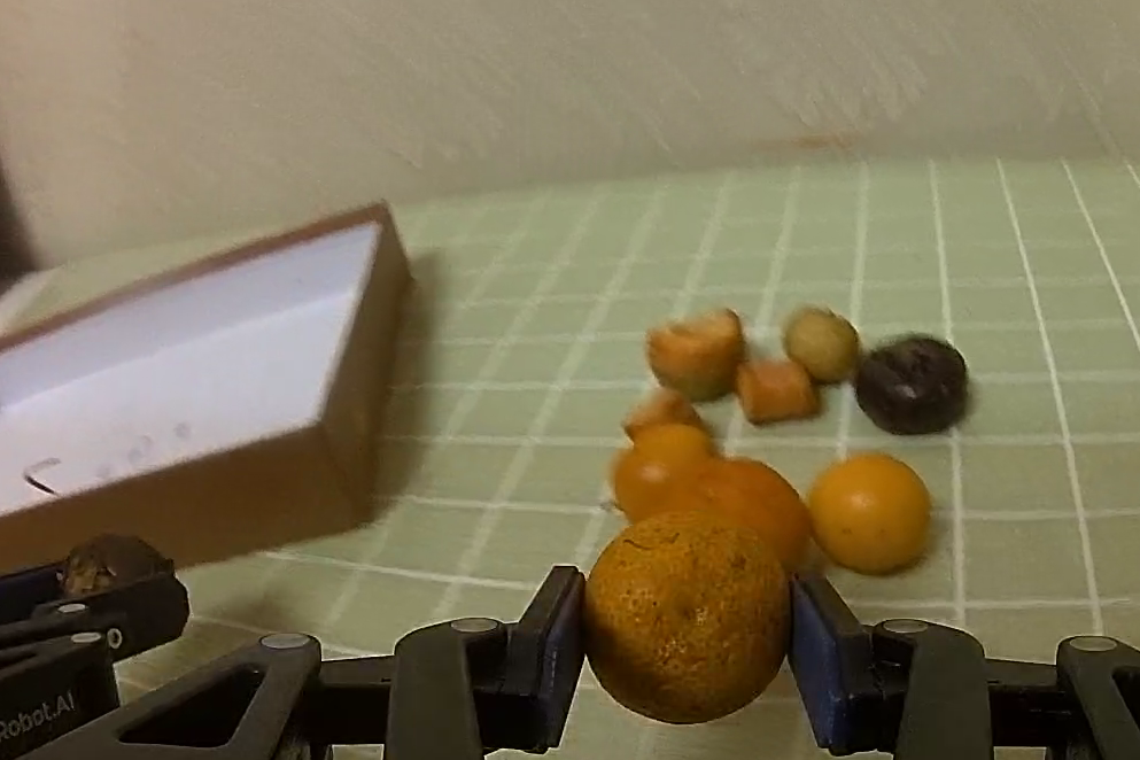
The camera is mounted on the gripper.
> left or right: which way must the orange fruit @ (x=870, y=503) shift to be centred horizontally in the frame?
left
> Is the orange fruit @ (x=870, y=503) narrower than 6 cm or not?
yes
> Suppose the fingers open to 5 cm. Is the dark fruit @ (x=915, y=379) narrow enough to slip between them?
yes
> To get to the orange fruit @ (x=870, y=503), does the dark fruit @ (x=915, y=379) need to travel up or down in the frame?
down
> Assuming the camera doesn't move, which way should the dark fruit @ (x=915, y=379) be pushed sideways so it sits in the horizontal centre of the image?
left
